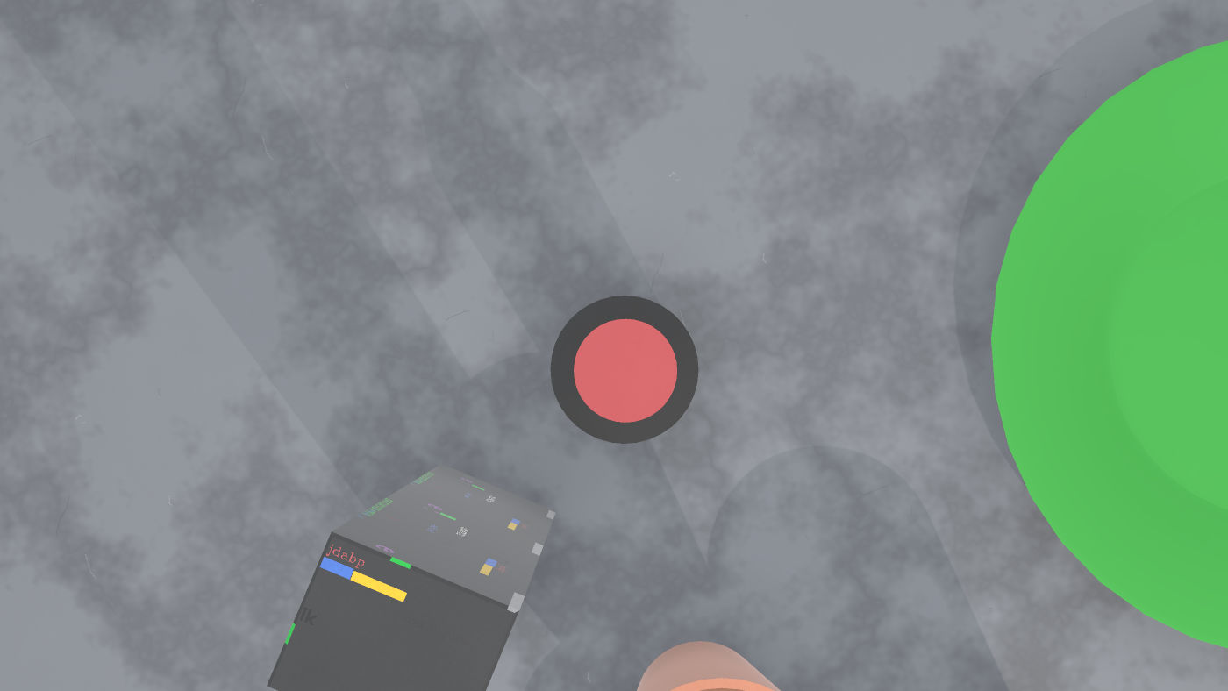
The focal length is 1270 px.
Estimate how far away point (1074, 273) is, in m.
0.463
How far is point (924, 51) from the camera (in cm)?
47.5
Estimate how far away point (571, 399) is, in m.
0.391
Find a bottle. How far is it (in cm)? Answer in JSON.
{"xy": [624, 369], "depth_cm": 36.8}
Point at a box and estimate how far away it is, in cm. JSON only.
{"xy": [417, 590], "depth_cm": 28.7}
